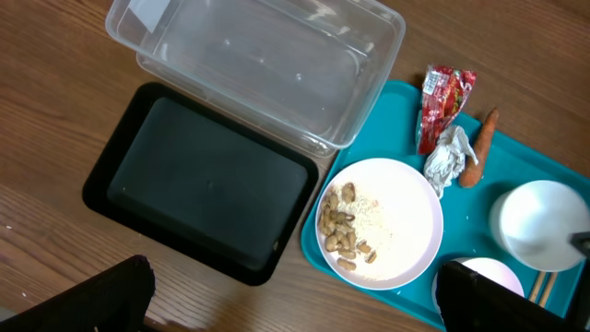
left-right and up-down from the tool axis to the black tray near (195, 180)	0.143 m left / 0.133 m down
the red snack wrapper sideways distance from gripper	0.220 m right
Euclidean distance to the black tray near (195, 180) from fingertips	0.363 m
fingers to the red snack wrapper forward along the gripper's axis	0.366 m
